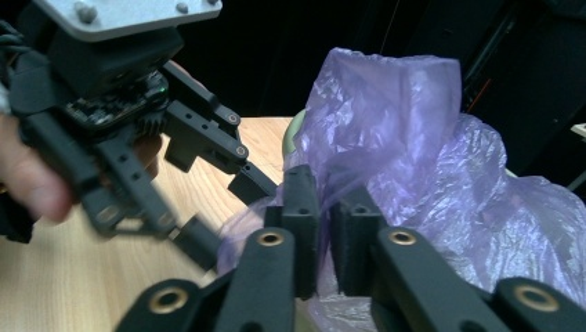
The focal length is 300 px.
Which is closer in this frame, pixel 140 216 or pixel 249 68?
pixel 140 216

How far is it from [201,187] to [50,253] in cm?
17.7

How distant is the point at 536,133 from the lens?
1.409 m

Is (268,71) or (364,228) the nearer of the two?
(364,228)

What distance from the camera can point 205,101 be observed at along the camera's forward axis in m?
0.181

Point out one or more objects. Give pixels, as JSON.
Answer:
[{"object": "bag film", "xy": [402, 139]}]

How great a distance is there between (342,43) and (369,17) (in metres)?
0.178

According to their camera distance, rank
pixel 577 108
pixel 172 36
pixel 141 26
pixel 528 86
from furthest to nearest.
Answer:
pixel 528 86, pixel 577 108, pixel 172 36, pixel 141 26

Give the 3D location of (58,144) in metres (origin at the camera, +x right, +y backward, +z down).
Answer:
(-0.098, -0.125, -0.009)

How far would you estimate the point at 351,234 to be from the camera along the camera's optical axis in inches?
3.06

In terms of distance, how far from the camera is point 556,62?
55.40 inches

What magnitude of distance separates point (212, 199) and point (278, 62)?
1168 millimetres

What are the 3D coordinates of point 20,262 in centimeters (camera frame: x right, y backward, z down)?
(-24.9, -27.3, 8.8)

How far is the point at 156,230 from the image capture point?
0.424ft

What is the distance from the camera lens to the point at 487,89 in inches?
70.42

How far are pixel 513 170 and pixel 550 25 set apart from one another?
744mm

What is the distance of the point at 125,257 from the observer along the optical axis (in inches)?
12.03

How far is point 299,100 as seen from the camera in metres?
1.621
